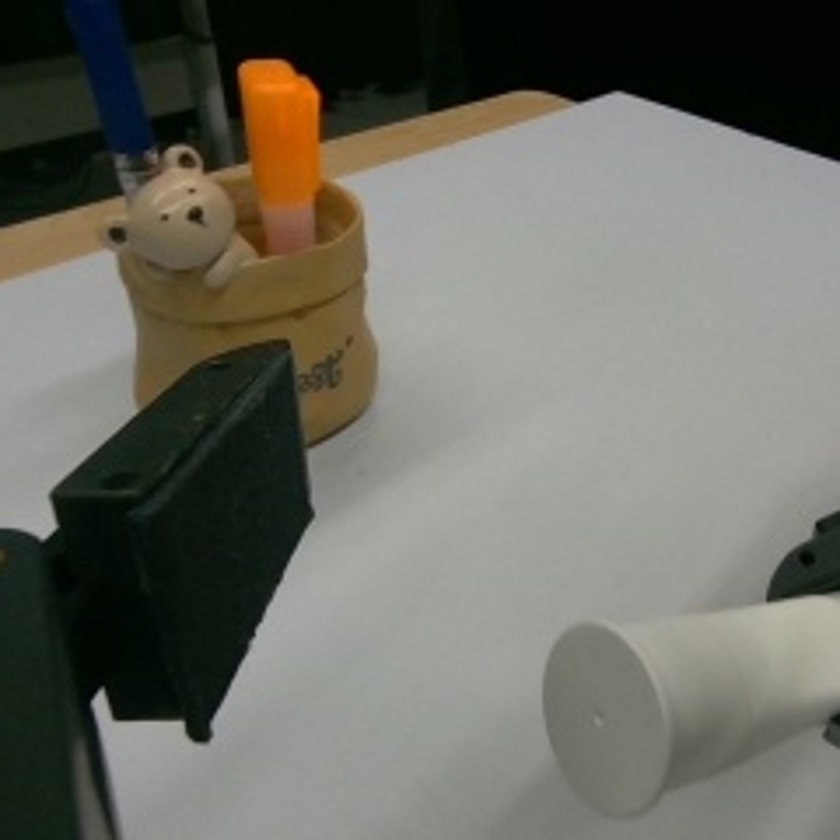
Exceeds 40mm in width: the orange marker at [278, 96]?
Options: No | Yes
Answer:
No
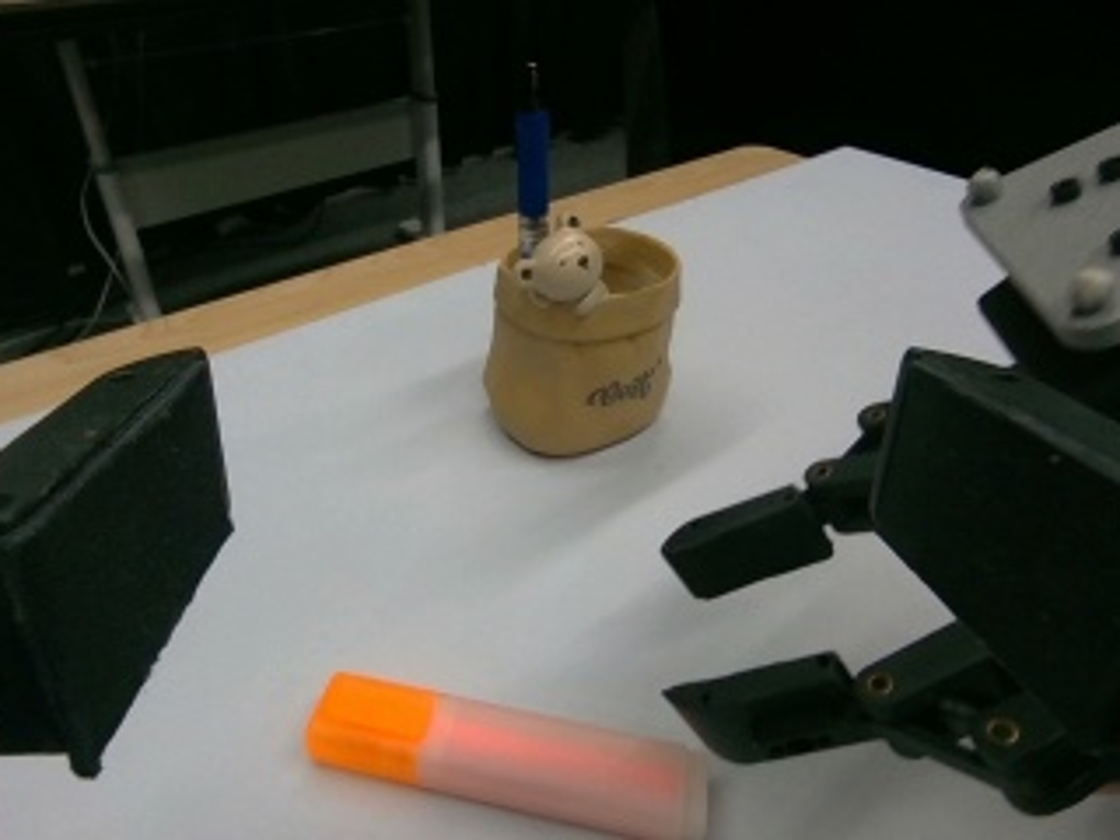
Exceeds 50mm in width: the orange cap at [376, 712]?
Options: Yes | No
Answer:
No
